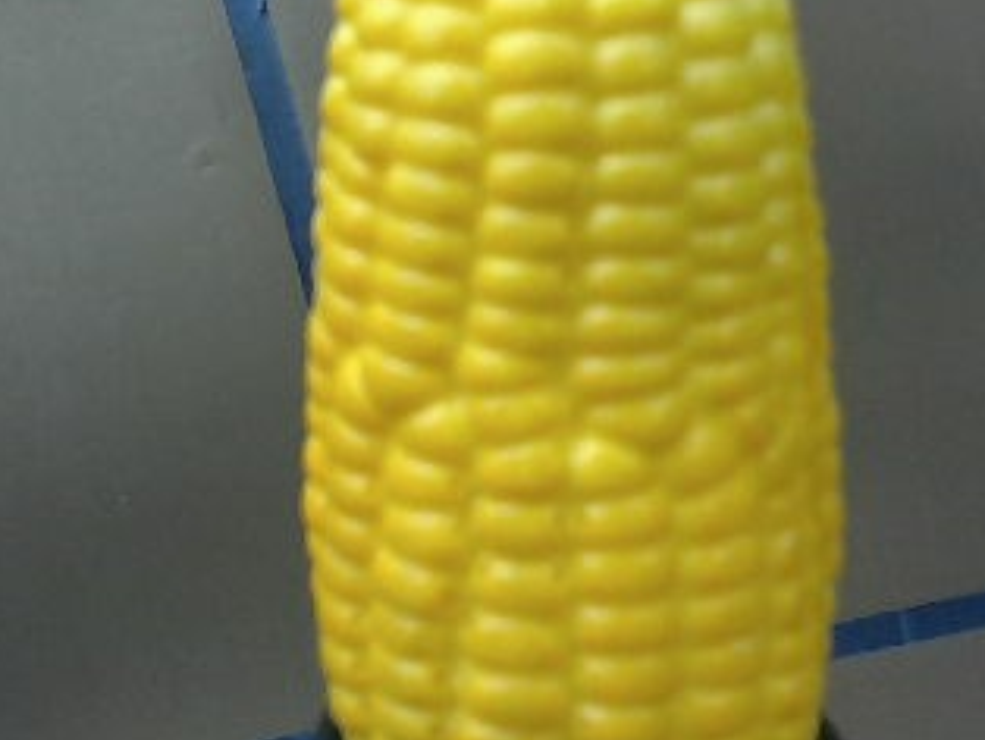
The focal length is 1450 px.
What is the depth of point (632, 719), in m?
0.109
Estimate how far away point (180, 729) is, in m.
0.381
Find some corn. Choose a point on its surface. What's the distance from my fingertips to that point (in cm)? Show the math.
Where the fingertips would meet: pixel (553, 717), depth: about 16.0 cm
Corn: pixel (575, 518), depth: about 10.7 cm
Ahead = object depth - fingertip depth = 10.7 - 16.0 = -5.3 cm
Right of the fingertips: about -0.2 cm
Down from the fingertips: about -3.4 cm
Distance = sqrt(ahead^2 + right^2 + down^2) = sqrt((-5.3)^2 + (-0.2)^2 + (-3.4)^2) = 6.3 cm
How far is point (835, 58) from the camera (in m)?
0.344
